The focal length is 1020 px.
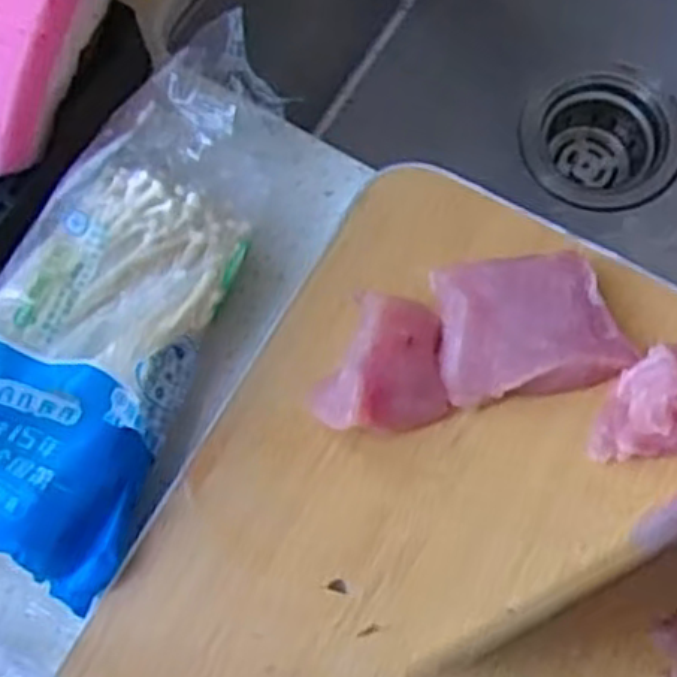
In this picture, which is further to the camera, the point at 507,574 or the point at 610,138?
the point at 610,138

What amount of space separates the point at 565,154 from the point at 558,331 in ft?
1.242

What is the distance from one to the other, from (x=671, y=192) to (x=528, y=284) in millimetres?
315

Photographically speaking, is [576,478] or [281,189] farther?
[281,189]

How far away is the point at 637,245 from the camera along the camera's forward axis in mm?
653

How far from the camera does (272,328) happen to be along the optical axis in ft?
1.415

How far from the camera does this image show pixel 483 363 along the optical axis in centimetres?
38.6

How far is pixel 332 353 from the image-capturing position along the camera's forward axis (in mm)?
408

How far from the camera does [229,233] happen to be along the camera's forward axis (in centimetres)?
40.5

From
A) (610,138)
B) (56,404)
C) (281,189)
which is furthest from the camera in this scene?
(610,138)

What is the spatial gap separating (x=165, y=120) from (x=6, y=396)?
0.127 m

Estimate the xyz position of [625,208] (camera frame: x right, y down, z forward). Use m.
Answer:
(0.187, -0.085, 0.663)

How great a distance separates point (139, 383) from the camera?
1.237ft

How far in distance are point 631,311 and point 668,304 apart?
0.015 meters

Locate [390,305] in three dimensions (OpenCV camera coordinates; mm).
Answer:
(20, -13, 398)

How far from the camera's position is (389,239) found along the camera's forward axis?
41.9cm

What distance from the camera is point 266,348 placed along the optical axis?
41.1 centimetres

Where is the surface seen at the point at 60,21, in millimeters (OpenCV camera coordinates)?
(-106, -121, 389)

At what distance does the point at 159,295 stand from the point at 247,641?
0.133m

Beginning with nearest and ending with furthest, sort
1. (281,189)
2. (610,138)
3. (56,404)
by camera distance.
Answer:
(56,404), (281,189), (610,138)

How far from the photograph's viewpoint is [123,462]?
370mm

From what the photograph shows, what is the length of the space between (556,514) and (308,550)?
9.4 centimetres

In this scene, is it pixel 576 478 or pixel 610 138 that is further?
pixel 610 138
